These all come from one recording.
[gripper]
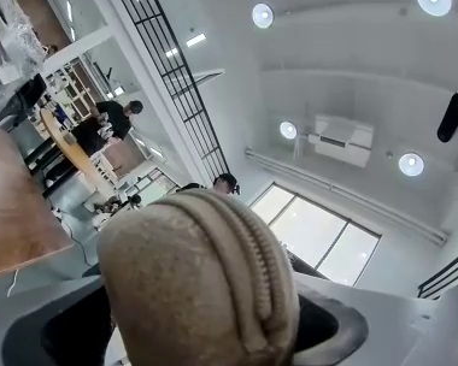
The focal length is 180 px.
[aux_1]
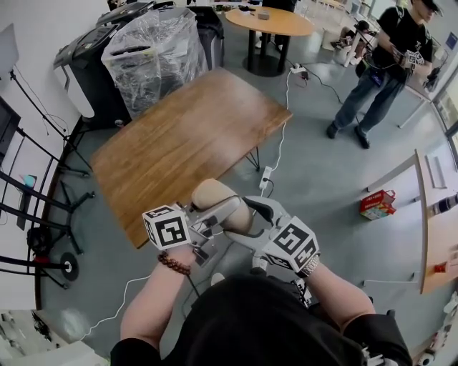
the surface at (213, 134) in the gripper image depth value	16.4 feet
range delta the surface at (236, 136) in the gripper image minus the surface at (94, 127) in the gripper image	13.6 feet
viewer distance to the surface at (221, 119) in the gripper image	17.5 feet
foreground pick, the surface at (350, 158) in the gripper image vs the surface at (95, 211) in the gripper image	the surface at (95, 211) in the gripper image
